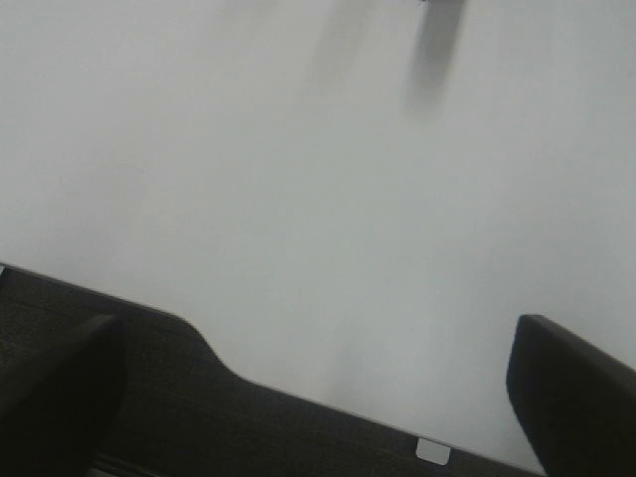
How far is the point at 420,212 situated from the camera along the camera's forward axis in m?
0.348

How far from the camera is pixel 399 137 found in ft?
1.219

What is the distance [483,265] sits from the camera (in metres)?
0.333

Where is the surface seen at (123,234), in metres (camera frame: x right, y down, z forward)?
(-0.131, 0.009, 0.337)

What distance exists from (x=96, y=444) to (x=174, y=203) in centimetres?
25.6

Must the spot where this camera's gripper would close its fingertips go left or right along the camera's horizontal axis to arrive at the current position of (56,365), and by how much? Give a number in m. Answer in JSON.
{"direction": "left", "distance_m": 0.048}

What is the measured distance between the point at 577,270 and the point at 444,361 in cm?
11.1

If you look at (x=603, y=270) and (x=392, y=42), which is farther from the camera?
(x=392, y=42)

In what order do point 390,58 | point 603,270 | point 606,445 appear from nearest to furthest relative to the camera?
1. point 606,445
2. point 603,270
3. point 390,58

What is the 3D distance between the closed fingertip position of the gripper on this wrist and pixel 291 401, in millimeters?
203

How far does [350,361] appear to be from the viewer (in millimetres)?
308

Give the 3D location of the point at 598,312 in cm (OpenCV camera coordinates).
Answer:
(18.0, 5.9, 32.3)

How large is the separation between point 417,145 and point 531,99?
3.92 inches

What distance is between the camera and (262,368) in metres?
0.305

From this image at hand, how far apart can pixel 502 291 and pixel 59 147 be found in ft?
1.067

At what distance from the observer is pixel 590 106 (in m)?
0.386

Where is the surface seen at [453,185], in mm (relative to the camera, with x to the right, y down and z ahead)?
(97, -26, 357)

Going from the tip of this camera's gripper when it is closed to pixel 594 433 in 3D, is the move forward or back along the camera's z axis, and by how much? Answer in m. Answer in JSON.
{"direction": "back", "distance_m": 0.032}

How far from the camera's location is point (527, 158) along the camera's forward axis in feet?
1.202

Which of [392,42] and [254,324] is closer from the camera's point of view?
[254,324]

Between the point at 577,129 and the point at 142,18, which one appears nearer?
the point at 577,129

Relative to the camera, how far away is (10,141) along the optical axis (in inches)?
14.32

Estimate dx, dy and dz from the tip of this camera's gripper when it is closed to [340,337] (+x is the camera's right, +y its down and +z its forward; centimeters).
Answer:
(1.4, 4.2, 19.3)

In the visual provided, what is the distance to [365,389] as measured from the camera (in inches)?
11.88

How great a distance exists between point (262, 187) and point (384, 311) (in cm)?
12.1

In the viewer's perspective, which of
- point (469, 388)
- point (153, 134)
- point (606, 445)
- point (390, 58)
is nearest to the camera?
point (606, 445)

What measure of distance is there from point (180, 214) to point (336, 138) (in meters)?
0.125
